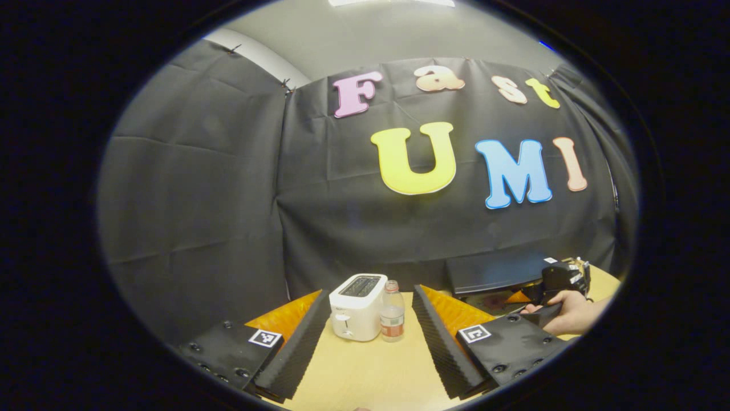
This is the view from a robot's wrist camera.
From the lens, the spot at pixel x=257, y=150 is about 0.753 meters away.
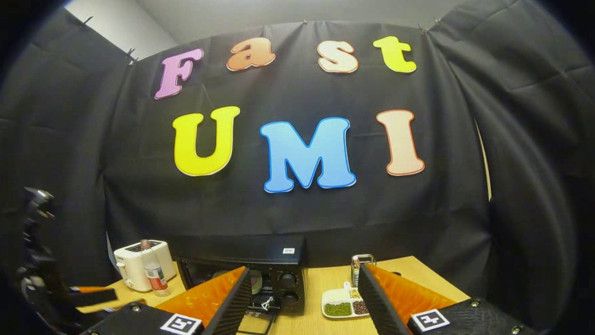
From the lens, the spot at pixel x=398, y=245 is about 0.739 meters away.
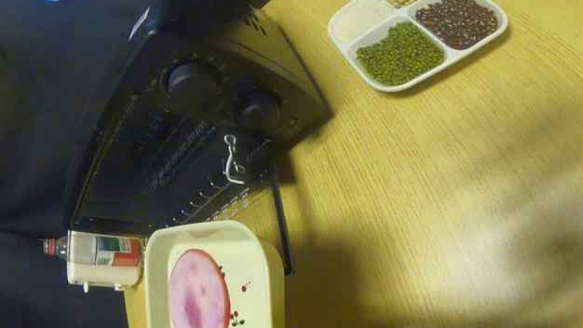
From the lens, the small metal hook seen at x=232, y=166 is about 0.269 meters away.
